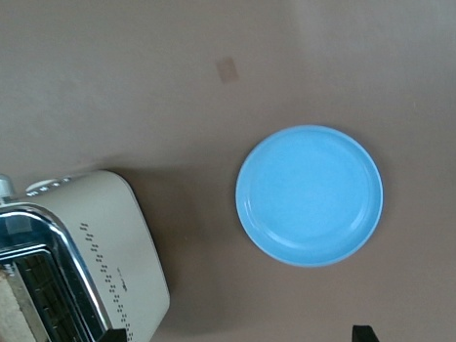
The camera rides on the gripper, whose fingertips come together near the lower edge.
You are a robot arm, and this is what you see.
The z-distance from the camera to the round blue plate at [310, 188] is 53 cm.
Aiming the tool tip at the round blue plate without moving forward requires 7 cm right and 4 cm up.
